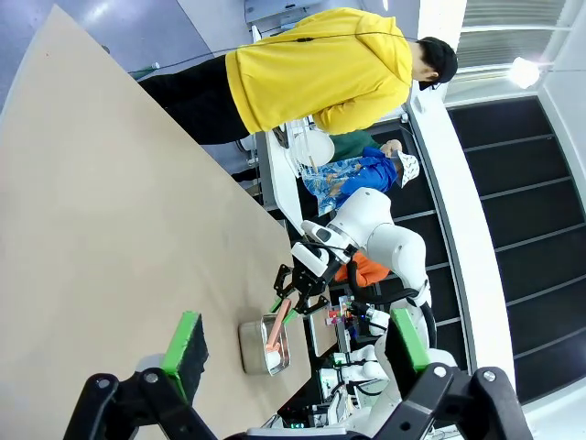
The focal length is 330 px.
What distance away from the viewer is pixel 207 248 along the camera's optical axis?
1.961 feet

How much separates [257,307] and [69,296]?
1.869ft

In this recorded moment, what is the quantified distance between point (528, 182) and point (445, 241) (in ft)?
4.524

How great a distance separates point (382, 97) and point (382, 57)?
135 millimetres

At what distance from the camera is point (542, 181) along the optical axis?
3357 millimetres

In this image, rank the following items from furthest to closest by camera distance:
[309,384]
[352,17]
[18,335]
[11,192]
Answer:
[309,384] → [352,17] → [11,192] → [18,335]

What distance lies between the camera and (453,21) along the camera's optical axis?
2521mm

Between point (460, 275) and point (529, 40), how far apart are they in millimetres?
2990

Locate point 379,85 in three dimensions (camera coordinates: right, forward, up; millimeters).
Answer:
(281, 987, 448)

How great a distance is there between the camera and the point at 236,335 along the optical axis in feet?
2.067

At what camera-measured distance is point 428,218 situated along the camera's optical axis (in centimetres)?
375.4

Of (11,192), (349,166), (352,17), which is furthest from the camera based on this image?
(349,166)

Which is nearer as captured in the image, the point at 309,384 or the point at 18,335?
the point at 18,335

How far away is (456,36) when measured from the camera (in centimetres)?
270.0

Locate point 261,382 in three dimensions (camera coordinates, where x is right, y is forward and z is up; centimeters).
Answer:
(-7.0, 69.4, -35.6)

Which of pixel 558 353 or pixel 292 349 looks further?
pixel 558 353

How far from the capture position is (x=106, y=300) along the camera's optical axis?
0.317m

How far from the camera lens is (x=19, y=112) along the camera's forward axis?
0.227 m

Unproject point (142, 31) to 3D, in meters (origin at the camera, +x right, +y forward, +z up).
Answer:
(-1.017, 1.834, 1.309)

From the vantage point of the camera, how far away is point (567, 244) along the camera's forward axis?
314.6 centimetres

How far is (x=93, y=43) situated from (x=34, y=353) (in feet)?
1.253

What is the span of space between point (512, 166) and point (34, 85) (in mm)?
4476

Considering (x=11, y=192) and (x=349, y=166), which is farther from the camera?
(x=349, y=166)
